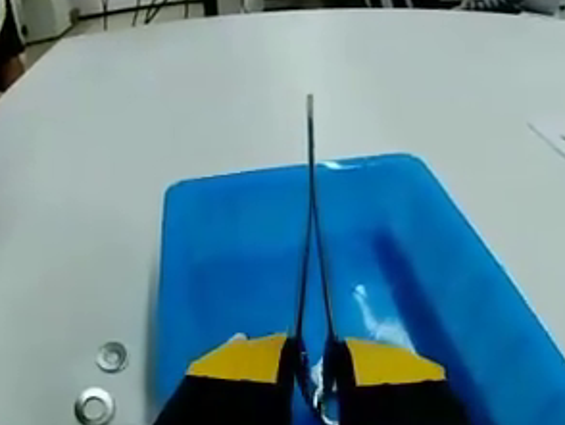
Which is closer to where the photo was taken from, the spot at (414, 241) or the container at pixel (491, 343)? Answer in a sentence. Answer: Looking at the spot at (414, 241) and the container at pixel (491, 343), what sits nearer the lens is the container at pixel (491, 343).
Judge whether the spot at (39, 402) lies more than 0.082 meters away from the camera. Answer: Yes.
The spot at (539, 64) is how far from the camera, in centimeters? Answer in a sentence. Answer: The distance from the camera to the spot at (539, 64) is 44.0 centimeters.
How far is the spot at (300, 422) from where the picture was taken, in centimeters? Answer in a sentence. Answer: From where the picture was taken, the spot at (300, 422) is about 14.4 centimeters away.
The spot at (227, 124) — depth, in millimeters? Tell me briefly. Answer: The spot at (227, 124) is at a depth of 332 millimeters.
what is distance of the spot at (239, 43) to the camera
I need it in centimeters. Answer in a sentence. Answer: In camera coordinates, the spot at (239, 43) has a depth of 50.6 centimeters.
